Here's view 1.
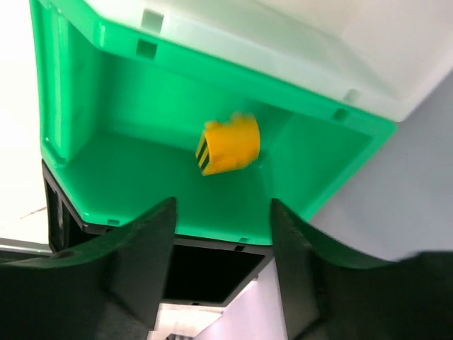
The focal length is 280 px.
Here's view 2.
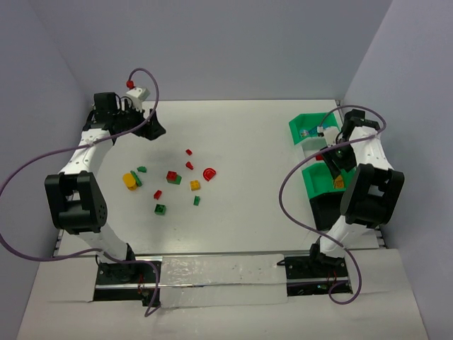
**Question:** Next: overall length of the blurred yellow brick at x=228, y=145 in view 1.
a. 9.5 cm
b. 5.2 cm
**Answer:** b. 5.2 cm

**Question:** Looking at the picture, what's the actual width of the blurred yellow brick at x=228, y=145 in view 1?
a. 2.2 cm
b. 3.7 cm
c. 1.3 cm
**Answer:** b. 3.7 cm

